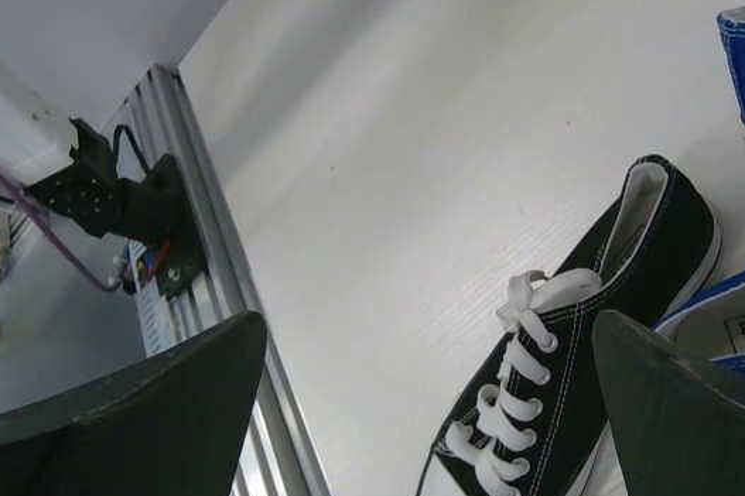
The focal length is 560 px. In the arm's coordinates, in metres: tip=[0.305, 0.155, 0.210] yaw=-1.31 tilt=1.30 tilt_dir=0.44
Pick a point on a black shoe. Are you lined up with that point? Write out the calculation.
Black shoe: at (583, 373)
Going straight down, the gripper lands at: (623, 398)
Offset right in the image ≈ -0.005 m
Offset up in the image ≈ 0.008 m
Image right, in the arm's axes = (cos(yaw), sin(yaw)) = (cos(-1.31), sin(-1.31)) = (0.258, -0.966)
Image up, in the arm's axes = (-sin(yaw), cos(yaw)) = (0.966, 0.258)
Move = offset right × image right + offset up × image up = -0.005 × (0.258, -0.966) + 0.008 × (0.966, 0.258) = (0.006, 0.007) m
New position = tip + move = (0.305, 0.155) + (0.006, 0.007) = (0.311, 0.162) m
Length of the move = √(0.006² + 0.007²) = 0.009 m
Lined up (within 0.02 m)? 0.009 < 0.02, so yes
